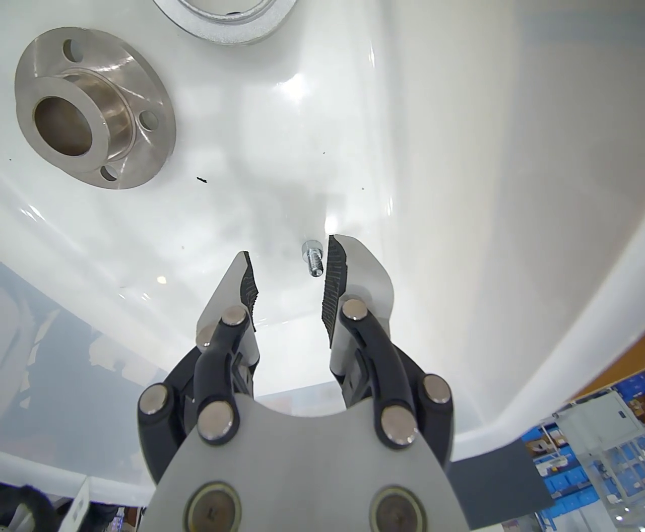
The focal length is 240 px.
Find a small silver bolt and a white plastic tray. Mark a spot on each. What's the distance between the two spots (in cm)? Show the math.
Small silver bolt: at (311, 259), depth ≈ 13.8 cm
White plastic tray: at (453, 201), depth ≈ 13.2 cm
Difference across the image ≈ 8.7 cm
Depth difference = 13.8 - 13.2 = 0.6 cm
Distance = √(difference across the image² + depth difference²) = √(8.7² + 0.6²) = 8.7 cm
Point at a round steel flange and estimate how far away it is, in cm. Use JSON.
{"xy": [95, 105], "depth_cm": 7.0}
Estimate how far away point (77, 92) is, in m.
0.067
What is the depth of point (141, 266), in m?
0.142
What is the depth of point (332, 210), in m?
0.129
